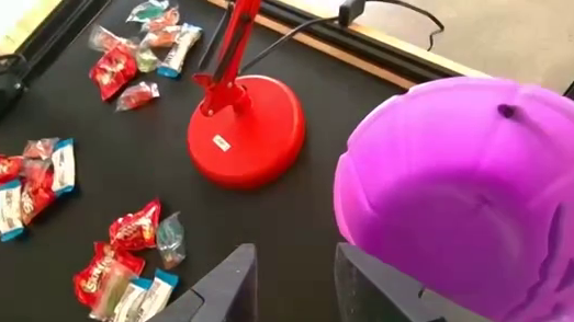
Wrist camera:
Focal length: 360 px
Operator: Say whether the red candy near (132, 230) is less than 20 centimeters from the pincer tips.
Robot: no
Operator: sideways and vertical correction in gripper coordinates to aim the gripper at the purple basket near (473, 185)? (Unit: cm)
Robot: 18.5 centimeters right, 5.1 centimeters down
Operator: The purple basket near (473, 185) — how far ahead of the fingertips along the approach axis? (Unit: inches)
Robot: 8.8 inches
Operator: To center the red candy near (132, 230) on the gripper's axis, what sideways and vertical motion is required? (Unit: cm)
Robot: 17.4 centimeters left, 13.1 centimeters down
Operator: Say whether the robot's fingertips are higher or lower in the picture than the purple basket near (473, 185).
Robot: lower
